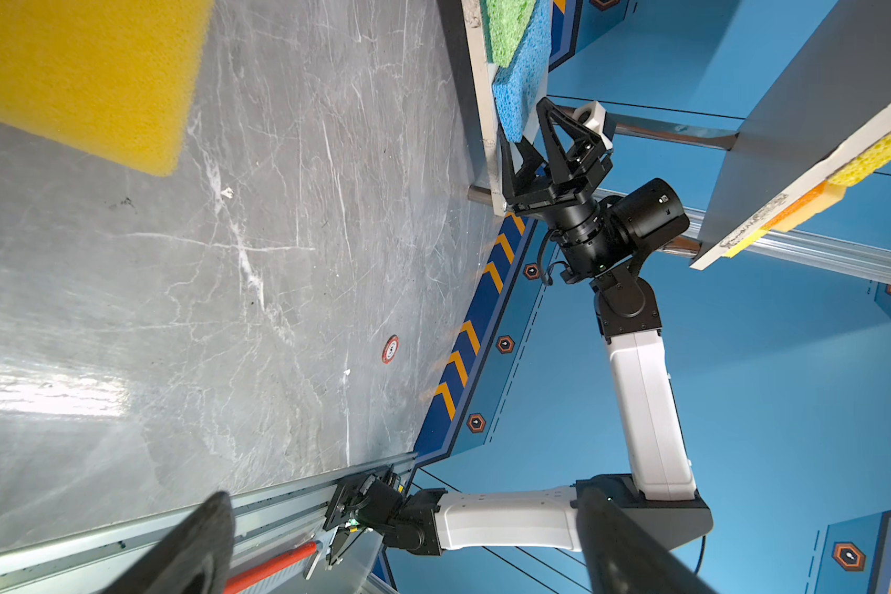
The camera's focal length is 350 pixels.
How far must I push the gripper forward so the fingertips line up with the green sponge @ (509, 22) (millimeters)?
About 296 millimeters along the axis.

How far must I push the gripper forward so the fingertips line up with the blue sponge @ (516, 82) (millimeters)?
About 354 millimeters along the axis.

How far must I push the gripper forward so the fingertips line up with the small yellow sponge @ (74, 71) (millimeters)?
About 83 millimeters along the axis.

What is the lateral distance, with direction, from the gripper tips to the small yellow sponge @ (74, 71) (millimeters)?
112 millimeters left, more or less.

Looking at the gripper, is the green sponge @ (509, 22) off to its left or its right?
Looks like right.

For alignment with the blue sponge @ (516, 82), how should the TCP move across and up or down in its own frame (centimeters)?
To line the gripper up with the blue sponge @ (516, 82) in its own frame, it should move 11.6 centimeters right and 12.0 centimeters up.

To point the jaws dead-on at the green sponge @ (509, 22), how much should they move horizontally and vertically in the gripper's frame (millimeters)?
It's 89 millimeters right and 154 millimeters up in the gripper's frame.

